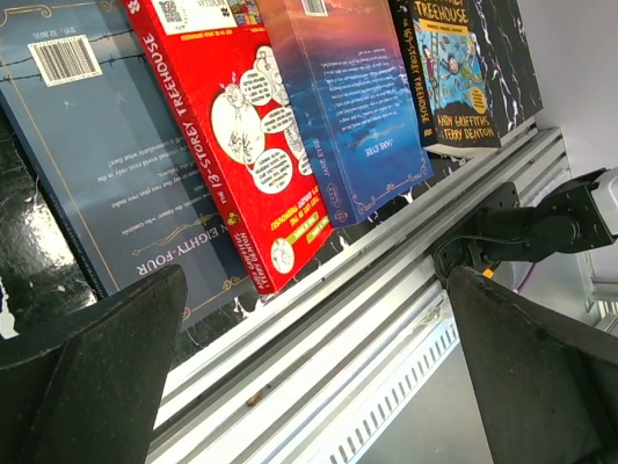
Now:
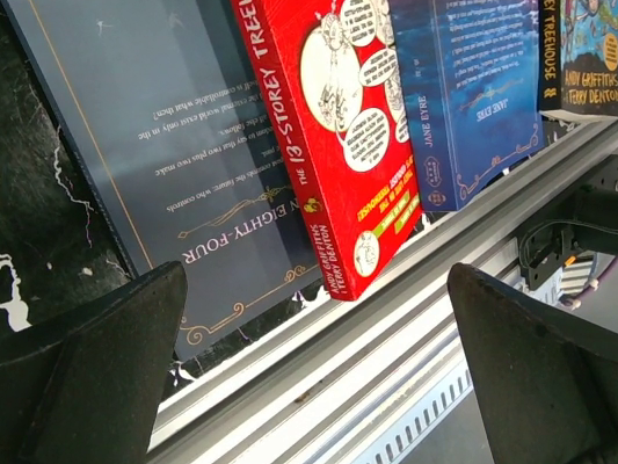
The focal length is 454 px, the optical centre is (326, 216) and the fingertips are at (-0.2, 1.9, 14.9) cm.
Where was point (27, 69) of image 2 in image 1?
[13, 138]
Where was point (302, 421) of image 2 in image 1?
[254, 423]
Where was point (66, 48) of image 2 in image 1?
[43, 120]
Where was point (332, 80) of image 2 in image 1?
[237, 128]
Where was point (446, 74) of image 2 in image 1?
[331, 121]
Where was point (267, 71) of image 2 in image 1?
[187, 124]
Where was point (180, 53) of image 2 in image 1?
[125, 120]
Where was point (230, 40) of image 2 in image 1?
[162, 108]
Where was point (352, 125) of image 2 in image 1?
[258, 160]
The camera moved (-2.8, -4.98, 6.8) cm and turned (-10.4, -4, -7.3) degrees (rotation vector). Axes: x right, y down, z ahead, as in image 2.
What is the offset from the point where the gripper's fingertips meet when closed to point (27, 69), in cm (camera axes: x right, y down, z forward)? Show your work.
In image 1: (13, 138)
Lens distortion: small
With the camera's turn undone = (13, 138) rotated by (10.4, 4, 7.3) degrees = (59, 17)
Disparity in y = 17 − 69 = -52 px
Pixels from centre = 17 − 216 = -199 px
Depth = (focal length × move down − pixels from centre × move ahead) ÷ disparity = (454 × (-4.98) − (-199) × 6.8) ÷ (-52) = (-2260.92 − (-1353.2)) ÷ (-52) = -907.72 ÷ (-52) = 17.5 cm
Right of the camera ≈ -11.7 cm
Down from the camera ≈ -5.8 cm
Offset = (right, down, depth) − fingertips = (-11.7, -5.8, 17.5) − (-0.2, 1.9, 14.9) = (-11.5, -7.7, 2.6) cm
Between the fingers? no
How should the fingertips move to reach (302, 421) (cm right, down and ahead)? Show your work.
In image 1: (254, 423)
Lens distortion: small
With the camera's turn undone = (254, 423) rotated by (10.4, 4, 7.3) degrees = (271, 321)
Disparity in y = 321 − 421 = -100 px
Pixels from centre = 321 − 216 = 105 px
Depth = (focal length × move down − pixels from centre × move ahead) ÷ disparity = (454 × (-4.98) − 105 × 6.8) ÷ (-100) = (-2260.92 − 714) ÷ (-100) = -2974.92 ÷ (-100) = 29.7 cm
Right of the camera = (x − centre x) × depth ÷ focal length = (302 − 326) × 29.7 ÷ 454 = -1.6 cm
Down from the camera = (y − centre y) × depth ÷ focal length = (421 − 216) × 29.7 ÷ 454 = 13.4 cm
Offset = (right, down, depth) − fingertips = (-1.6, 13.4, 29.7) − (-0.2, 1.9, 14.9) = (-1.4, 11.5, 14.8) cm
Between the fingers? no
